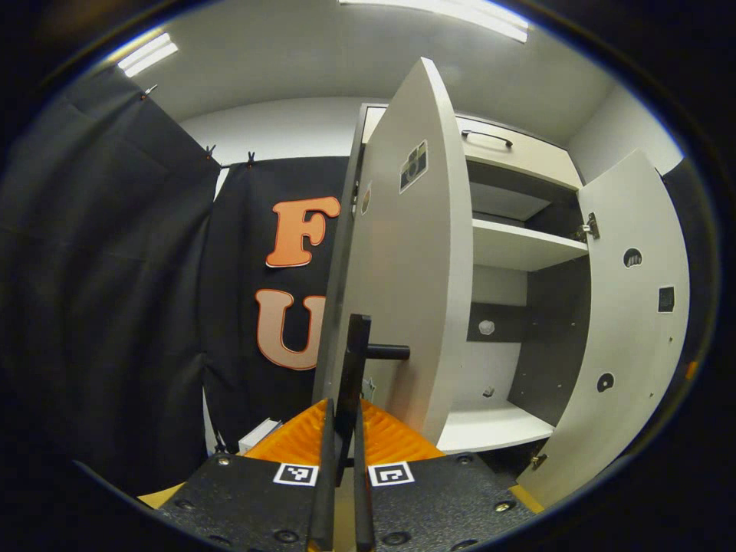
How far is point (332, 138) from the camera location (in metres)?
1.27

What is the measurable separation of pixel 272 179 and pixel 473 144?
0.80 m

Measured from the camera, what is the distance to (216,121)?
138.2cm

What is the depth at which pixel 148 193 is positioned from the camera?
57.3 centimetres

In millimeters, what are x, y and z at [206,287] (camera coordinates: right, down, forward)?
(-618, 51, 797)

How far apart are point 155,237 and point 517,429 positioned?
1269 mm

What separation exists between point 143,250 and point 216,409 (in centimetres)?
76.2

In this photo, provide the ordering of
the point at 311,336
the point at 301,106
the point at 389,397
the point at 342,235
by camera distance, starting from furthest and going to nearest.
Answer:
1. the point at 301,106
2. the point at 311,336
3. the point at 342,235
4. the point at 389,397

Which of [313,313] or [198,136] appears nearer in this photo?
[313,313]

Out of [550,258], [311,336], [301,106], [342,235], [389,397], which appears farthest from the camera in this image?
[301,106]

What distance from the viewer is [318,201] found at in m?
0.84

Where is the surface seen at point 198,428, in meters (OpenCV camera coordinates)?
(-0.708, 0.746, 0.661)

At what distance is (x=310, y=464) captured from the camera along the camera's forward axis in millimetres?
66

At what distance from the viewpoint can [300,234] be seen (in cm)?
83.3

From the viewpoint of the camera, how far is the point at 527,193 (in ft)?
1.55

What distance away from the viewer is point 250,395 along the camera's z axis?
770mm

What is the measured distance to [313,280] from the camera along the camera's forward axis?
82.0 cm

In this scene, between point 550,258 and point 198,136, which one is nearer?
point 550,258

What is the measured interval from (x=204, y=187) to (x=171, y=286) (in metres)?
0.53

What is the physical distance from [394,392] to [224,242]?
929mm

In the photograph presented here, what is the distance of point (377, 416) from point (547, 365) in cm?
55.4

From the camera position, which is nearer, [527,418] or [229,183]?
[527,418]

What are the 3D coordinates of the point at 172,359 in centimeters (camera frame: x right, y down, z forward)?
(-73.8, 36.6, 66.2)
